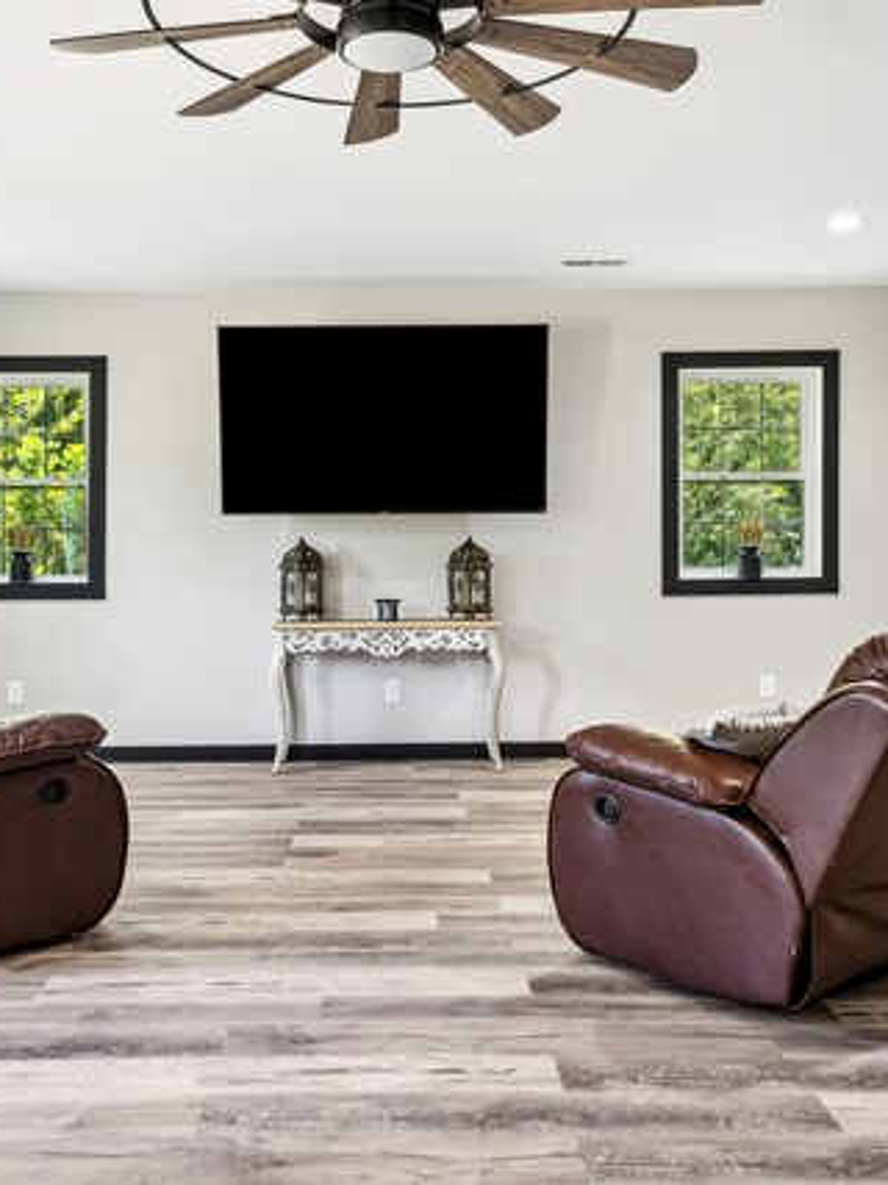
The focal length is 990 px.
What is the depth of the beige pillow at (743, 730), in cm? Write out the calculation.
Edges: (684, 735), (798, 721)
Actual size ≈ 27.6 cm
Size in pixels = √((798 − 684)² + (735 − 721)²) = 115 px
Distance = focal length × actual size / size in pixels = 990 × 27.6 / 115 = 237.6 cm
